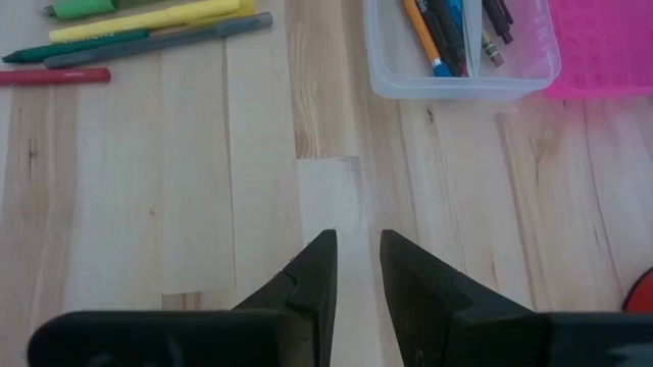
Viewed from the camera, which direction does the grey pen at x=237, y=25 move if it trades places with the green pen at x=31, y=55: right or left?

left

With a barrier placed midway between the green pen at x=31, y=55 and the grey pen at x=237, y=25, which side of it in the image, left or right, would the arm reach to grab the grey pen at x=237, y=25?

right

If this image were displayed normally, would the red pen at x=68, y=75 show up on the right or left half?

left

